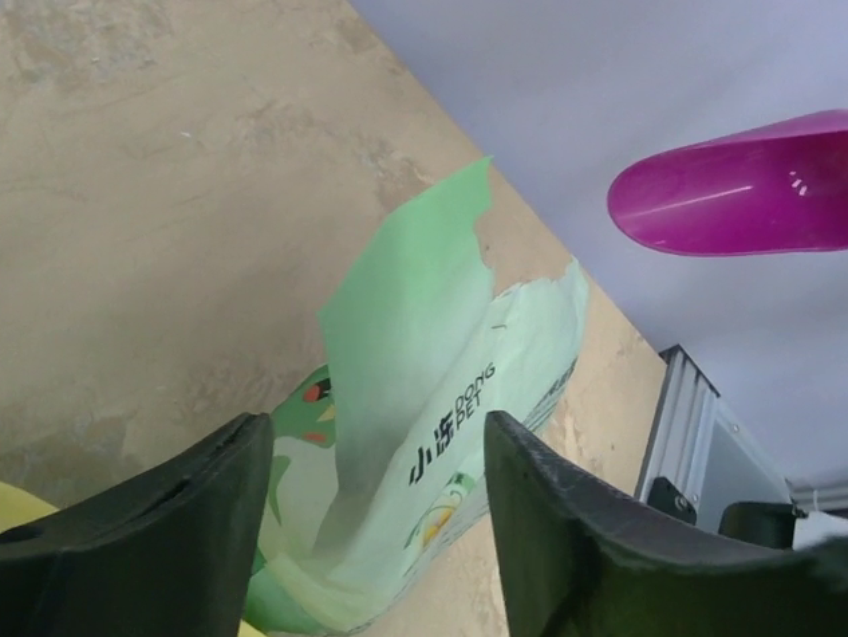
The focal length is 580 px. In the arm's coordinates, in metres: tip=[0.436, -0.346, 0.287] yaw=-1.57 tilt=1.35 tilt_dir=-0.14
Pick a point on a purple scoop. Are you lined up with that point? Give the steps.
Purple scoop: at (821, 181)
Where the gripper would land, going straight down: (155, 537)
Offset right in the image ≈ 0.181 m
Offset up in the image ≈ 0.123 m
Image right, in the arm's axes = (cos(yaw), sin(yaw)) = (cos(-1.57), sin(-1.57)) = (0.001, -1.000)
Image up, in the arm's axes = (-sin(yaw), cos(yaw)) = (1.000, 0.001)
Move = offset right × image right + offset up × image up = 0.181 × (0.001, -1.000) + 0.123 × (1.000, 0.001) = (0.123, -0.181) m
New position = tip + move = (0.436, -0.346) + (0.123, -0.181) = (0.559, -0.527) m
Distance to move = √(0.123² + (-0.181)²) = 0.219 m
Lined up (within 0.02 m)? 0.219 ≥ 0.02, so no
